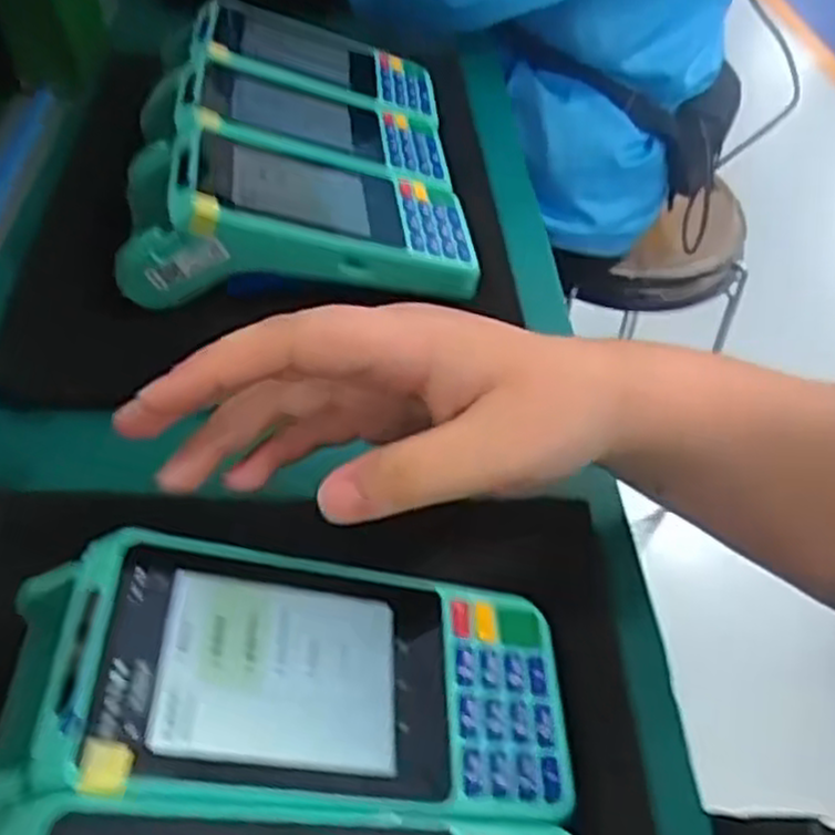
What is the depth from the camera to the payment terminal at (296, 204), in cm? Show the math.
Edges: (115, 261), (475, 250)
True span across the view ≈ 17.7 cm
Apparent span = √((475 − 115)² + (261 − 250)²) = 360 px
Focal length ≈ 840 px
Distance = focal length × true span / apparent span = 840 × 17.7 / 360 = 41.3 cm
